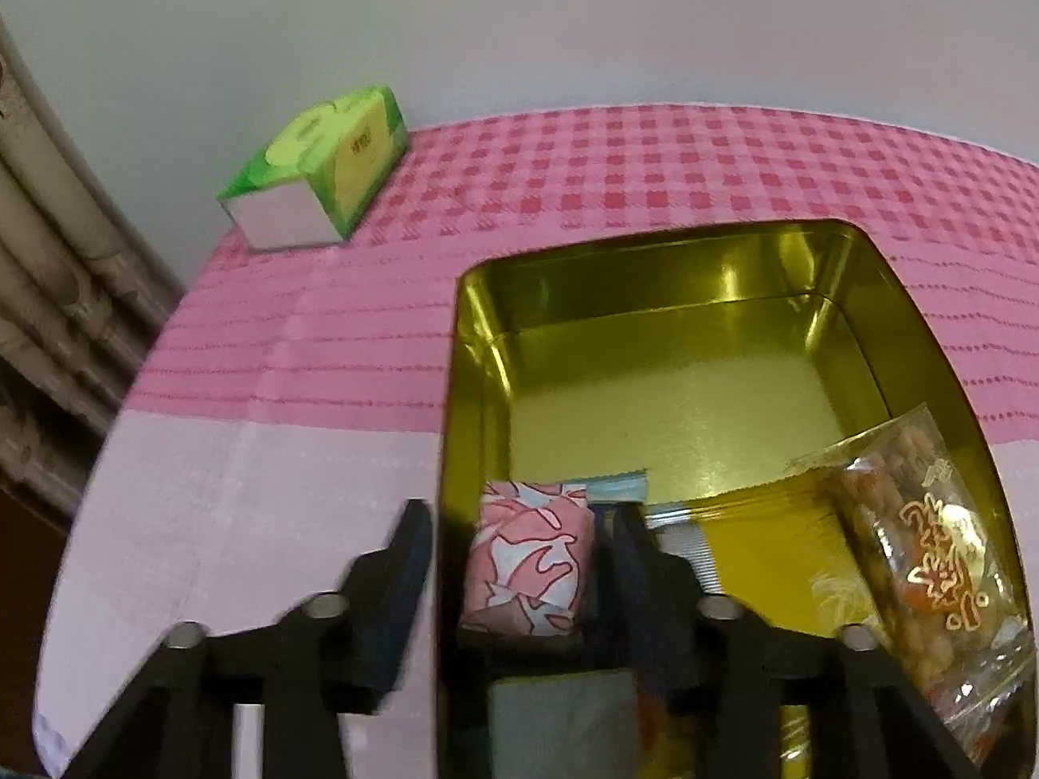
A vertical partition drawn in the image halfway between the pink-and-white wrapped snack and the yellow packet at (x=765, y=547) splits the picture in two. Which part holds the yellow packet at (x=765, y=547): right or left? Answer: Right
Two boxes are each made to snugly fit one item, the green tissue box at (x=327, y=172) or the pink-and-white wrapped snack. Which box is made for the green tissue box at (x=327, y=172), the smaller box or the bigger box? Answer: The bigger box
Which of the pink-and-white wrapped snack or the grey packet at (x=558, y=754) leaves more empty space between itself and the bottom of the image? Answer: The pink-and-white wrapped snack
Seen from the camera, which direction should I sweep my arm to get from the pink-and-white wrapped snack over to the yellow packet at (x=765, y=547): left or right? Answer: Right
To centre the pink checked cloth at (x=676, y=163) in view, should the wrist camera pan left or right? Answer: Right
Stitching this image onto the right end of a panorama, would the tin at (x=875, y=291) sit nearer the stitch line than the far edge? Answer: No
